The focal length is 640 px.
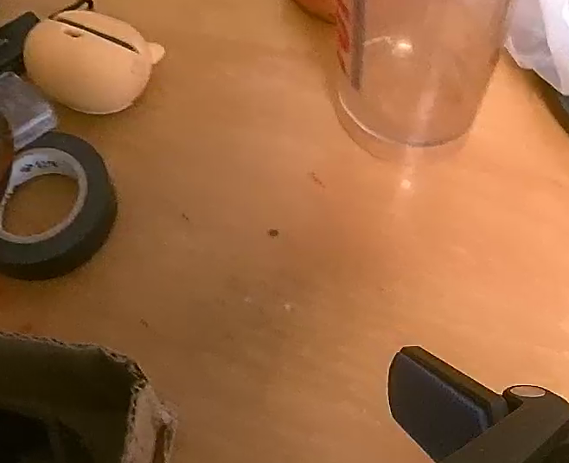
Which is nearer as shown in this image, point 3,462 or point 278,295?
point 3,462

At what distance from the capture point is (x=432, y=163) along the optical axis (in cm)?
31.4

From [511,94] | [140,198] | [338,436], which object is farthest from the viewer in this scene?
[511,94]

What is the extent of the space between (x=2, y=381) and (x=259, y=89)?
0.196 metres

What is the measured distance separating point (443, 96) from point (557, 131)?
96 mm

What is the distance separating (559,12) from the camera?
0.271 metres

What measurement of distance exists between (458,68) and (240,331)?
0.142 metres

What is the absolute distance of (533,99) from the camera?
13.12 inches

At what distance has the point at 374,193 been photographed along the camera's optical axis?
0.306m

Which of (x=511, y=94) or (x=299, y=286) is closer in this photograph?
(x=299, y=286)

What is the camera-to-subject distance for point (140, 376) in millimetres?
185

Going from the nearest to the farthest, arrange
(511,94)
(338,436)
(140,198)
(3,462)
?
(3,462) → (338,436) → (140,198) → (511,94)

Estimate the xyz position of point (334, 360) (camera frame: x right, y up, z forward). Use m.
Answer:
(0.022, -0.054, 0.268)

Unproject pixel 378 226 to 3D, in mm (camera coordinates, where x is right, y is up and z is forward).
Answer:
(43, 2, 298)

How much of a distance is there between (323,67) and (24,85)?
0.163 metres

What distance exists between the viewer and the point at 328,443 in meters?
0.252

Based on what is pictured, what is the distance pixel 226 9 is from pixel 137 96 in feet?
0.298

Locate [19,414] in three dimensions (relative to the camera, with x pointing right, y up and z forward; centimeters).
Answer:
(-8.9, -6.4, 20.4)

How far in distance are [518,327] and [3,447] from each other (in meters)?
0.216

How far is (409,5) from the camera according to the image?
0.739ft

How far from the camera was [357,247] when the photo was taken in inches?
11.55

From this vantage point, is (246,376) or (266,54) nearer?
(246,376)

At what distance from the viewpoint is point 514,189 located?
0.306m
